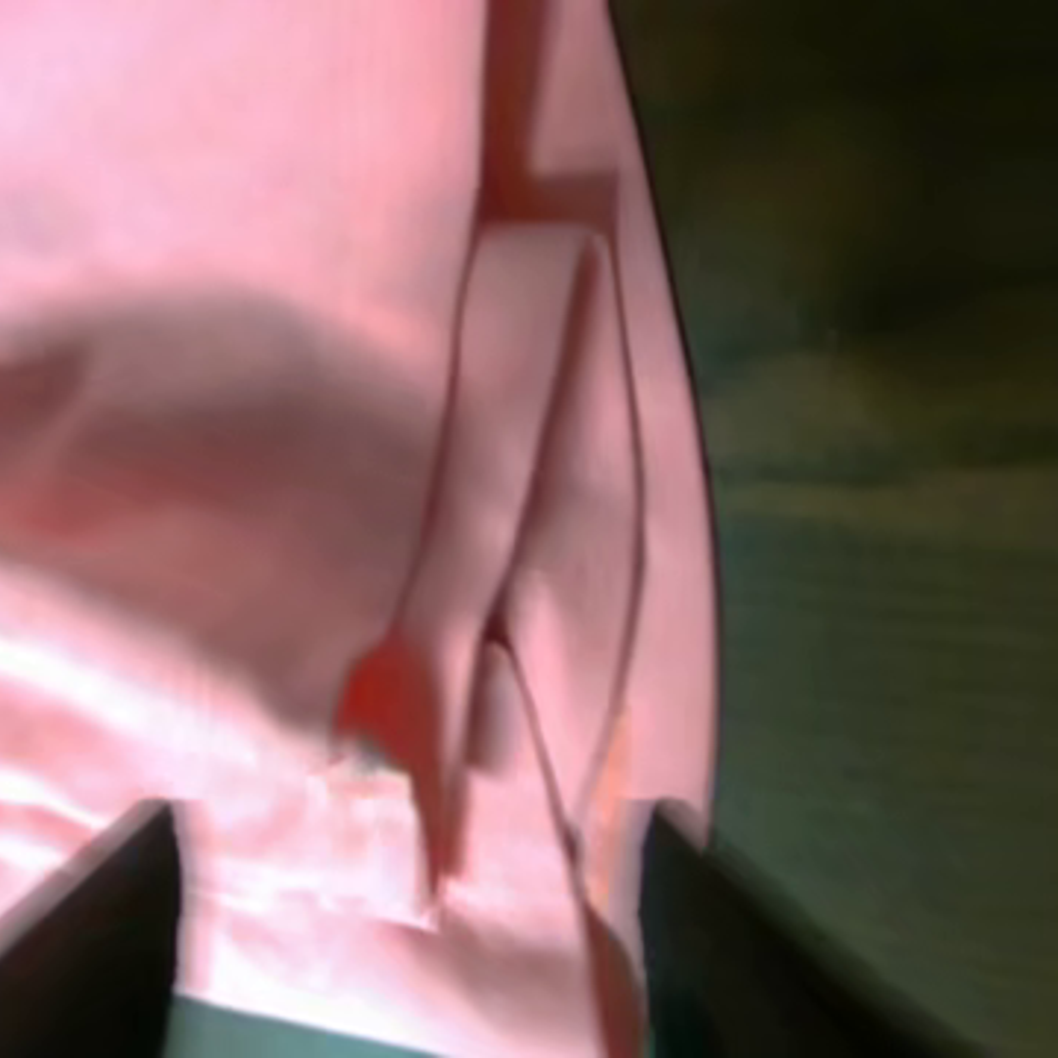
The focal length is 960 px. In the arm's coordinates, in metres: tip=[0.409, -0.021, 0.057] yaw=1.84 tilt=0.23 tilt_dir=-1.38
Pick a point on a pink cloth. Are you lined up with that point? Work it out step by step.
Pink cloth: at (89, 456)
Spot straight below the gripper: (503, 591)
Offset right in the image ≈ -0.069 m
Offset up in the image ≈ 0.018 m
Image right, in the arm's axes = (cos(yaw), sin(yaw)) = (cos(1.84), sin(1.84)) = (-0.266, 0.964)
Image up, in the arm's axes = (-sin(yaw), cos(yaw)) = (-0.964, -0.266)
Move = offset right × image right + offset up × image up = -0.069 × (-0.266, 0.964) + 0.018 × (-0.964, -0.266) = (0.001, -0.071) m
Goal = tip + move = (0.409, -0.021) + (0.001, -0.071) = (0.410, -0.092) m
Distance to move = √(0.001² + (-0.071)²) = 0.071 m
Lined up (within 0.02 m)? 0.071 ≥ 0.02, so no
